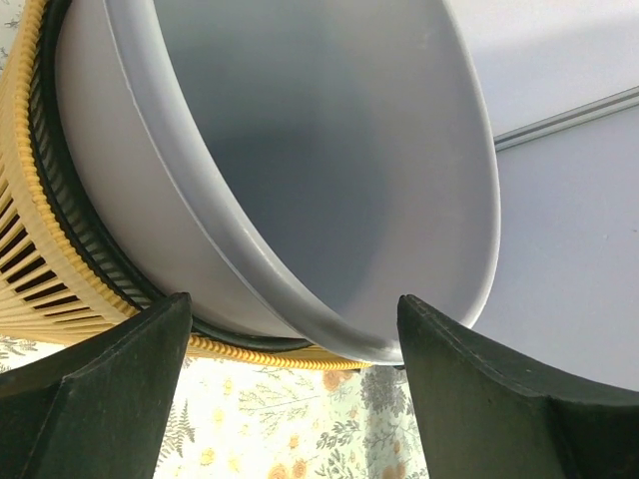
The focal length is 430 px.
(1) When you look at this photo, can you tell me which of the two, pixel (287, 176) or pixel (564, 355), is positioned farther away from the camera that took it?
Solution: pixel (564, 355)
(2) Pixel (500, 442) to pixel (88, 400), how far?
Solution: approx. 7.4 cm
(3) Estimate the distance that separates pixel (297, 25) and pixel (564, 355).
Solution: approx. 84.8 cm
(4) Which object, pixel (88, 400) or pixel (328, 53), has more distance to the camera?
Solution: pixel (328, 53)
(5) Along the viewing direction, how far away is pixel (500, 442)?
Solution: approx. 7.5 cm
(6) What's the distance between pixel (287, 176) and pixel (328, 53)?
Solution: approx. 8.8 cm
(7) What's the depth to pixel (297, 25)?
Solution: approx. 27.5 cm
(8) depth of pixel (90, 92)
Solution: approx. 12.2 cm
